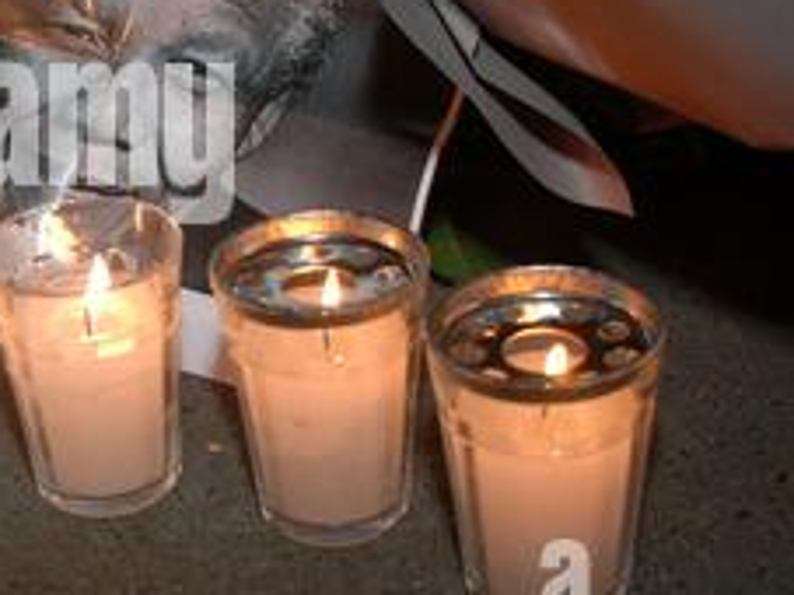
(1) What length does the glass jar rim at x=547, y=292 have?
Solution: 7.7 cm.
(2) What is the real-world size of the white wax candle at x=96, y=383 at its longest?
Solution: 8.1 cm.
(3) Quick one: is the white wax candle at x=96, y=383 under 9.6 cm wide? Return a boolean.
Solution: True
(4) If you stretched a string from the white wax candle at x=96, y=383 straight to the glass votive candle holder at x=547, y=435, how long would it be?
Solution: 16.3 cm.
